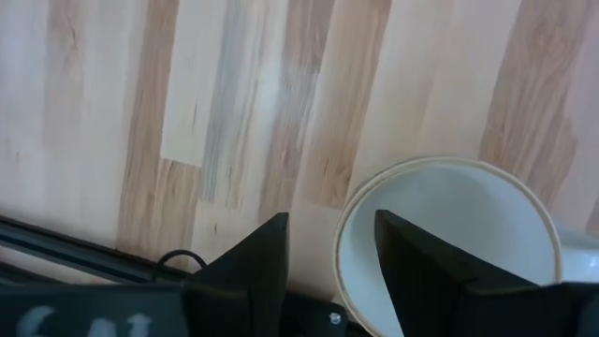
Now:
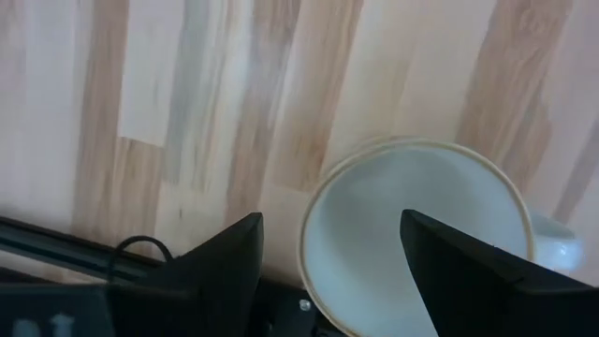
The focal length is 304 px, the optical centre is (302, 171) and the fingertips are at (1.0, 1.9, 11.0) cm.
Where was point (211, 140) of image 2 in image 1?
[245, 161]
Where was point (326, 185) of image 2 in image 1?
[358, 200]
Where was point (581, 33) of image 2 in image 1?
out of view
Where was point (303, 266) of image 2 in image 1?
[339, 276]
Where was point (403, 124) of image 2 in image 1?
[427, 145]
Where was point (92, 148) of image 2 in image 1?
[137, 169]
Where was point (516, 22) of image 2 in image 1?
[533, 45]
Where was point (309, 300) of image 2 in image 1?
[340, 312]
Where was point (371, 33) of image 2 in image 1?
[393, 60]
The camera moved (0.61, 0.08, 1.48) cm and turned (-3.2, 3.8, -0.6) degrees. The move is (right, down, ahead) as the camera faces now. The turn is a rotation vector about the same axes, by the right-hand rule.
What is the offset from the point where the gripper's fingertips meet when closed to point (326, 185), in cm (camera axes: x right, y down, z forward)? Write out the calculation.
Match in image 1: (358, 200)
Lens distortion: small
Without the rotation = (358, 200) rotated by (3.2, -3.8, 0.6) degrees = (337, 183)
Parallax in x = 337 - 326 = 11 px
Pixels from centre = 337 - 302 = 35 px
Depth = (focal length * move right - pixels from centre * move ahead) / parallax = (304 * 0.61 - 35 * 1.48) / 11 = (185.44 - 51.8) / 11 = 133.64 / 11 = 12.1 cm
Right of the camera = (x - centre x) * depth / focal length = (326 - 302) * 12.1 / 304 = 1.0 cm
Down from the camera = (y - centre y) * depth / focal length = (185 - 171) * 12.1 / 304 = 0.6 cm
Offset = (right, down, depth) - fingertips = (1.0, 0.6, 12.1) - (1.0, 1.9, 11.0) = (0.0, -1.3, 1.1) cm
Between the fingers? no
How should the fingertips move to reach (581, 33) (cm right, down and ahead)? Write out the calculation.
Match in image 1: out of view, so can't triangulate
Depth ≈ 20.5 cm
Right of the camera ≈ 19.0 cm
Down from the camera ≈ -9.4 cm
Offset = (right, down, depth) - fingertips = (19.0, -9.4, 20.5) - (1.0, 1.9, 11.0) = (18.0, -11.3, 9.5) cm
Between the fingers? no
